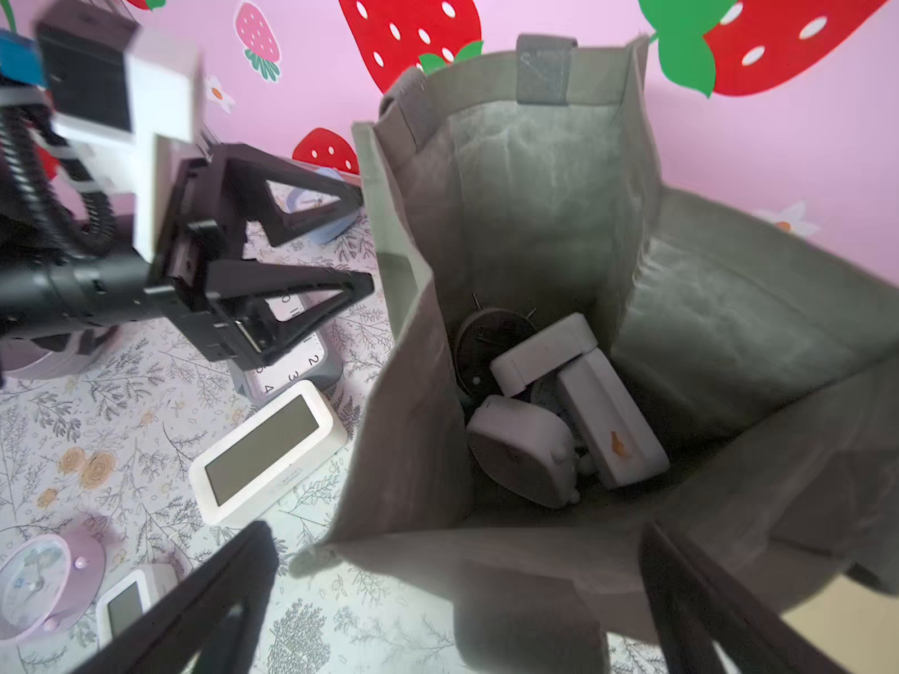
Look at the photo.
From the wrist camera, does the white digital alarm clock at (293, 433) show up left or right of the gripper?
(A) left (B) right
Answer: A
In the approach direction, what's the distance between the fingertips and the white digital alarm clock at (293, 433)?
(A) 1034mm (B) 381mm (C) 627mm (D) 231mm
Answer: D
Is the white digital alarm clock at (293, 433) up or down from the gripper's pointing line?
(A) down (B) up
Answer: A
